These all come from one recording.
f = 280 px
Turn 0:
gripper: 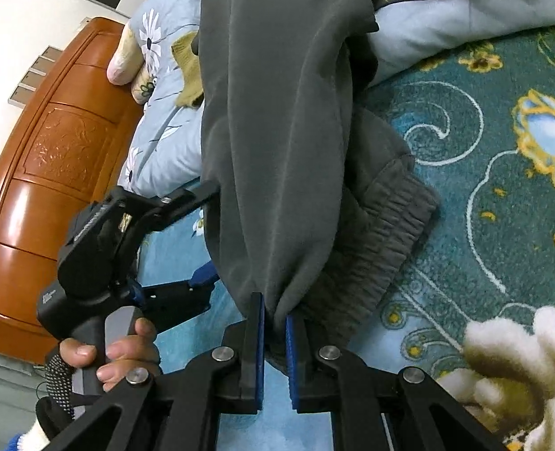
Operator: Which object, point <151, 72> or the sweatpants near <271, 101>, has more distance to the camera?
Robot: point <151, 72>
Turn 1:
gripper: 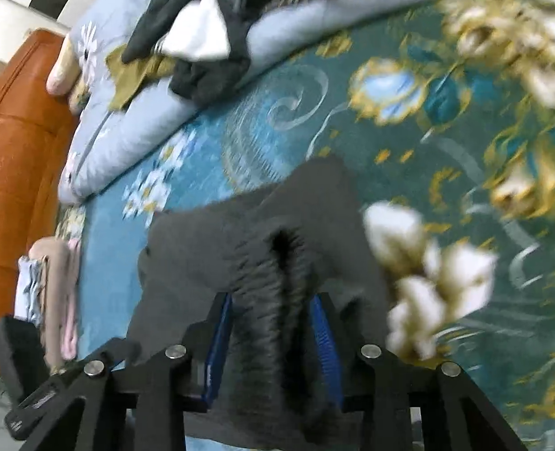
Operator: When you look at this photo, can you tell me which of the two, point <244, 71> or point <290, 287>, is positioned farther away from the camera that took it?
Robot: point <244, 71>
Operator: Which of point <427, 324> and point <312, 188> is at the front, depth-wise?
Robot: point <427, 324>
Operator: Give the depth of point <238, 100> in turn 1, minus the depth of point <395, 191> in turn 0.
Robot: 0.188 m
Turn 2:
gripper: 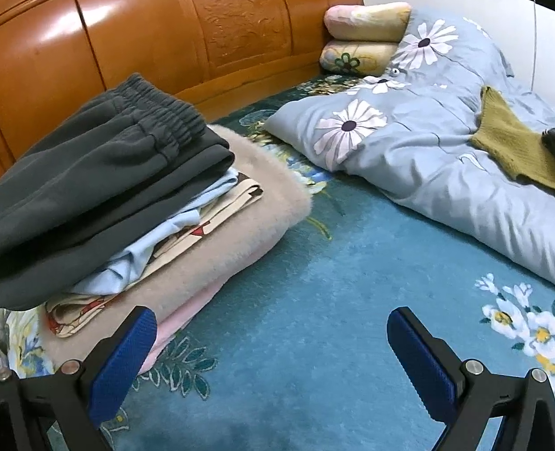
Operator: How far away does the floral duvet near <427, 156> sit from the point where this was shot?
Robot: 0.354 m
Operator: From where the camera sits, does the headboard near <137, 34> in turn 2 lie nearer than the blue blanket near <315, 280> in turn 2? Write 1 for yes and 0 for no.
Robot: 0
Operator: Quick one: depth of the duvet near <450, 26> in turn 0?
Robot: 0.164 m
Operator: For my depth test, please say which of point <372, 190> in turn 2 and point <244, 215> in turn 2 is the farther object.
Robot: point <372, 190> in turn 2
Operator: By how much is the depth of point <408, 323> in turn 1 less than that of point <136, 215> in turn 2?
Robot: 0.028 m
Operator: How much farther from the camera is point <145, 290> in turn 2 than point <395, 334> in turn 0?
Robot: 0.040 m
